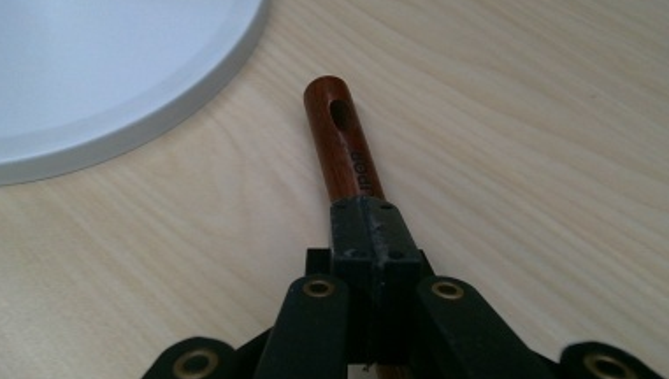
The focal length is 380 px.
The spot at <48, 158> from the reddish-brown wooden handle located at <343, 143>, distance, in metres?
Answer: Just about 0.101 m.
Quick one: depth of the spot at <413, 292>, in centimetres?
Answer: Approximately 7.2 cm.
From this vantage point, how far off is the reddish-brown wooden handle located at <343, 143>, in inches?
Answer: I'd say 4.6 in.
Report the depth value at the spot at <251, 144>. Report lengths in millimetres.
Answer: Maybe 147 mm.
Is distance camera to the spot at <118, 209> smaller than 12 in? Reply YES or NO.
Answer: YES
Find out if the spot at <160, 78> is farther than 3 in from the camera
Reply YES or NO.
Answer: YES
